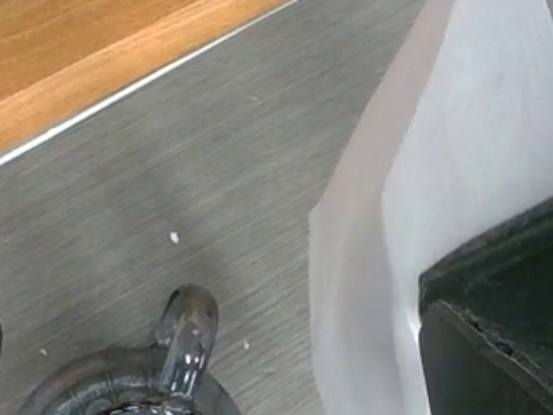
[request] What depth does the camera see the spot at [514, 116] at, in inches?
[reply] Looks like 5.8 in.
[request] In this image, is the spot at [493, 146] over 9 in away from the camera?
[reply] Nope
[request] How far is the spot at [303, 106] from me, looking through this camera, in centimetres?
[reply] It's about 38.9 cm away.
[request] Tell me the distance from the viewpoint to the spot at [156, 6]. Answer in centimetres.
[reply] About 36.4 cm from the camera.
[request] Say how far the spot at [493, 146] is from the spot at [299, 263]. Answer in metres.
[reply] Roughly 0.230 m in a straight line.
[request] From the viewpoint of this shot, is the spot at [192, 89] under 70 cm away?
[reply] Yep
